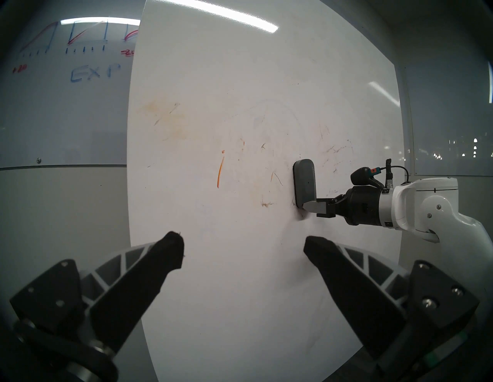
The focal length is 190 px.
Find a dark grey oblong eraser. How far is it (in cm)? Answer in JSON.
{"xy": [303, 169], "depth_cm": 44.7}
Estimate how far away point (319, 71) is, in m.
0.503
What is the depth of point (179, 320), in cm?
32.4
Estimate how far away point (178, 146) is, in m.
0.318
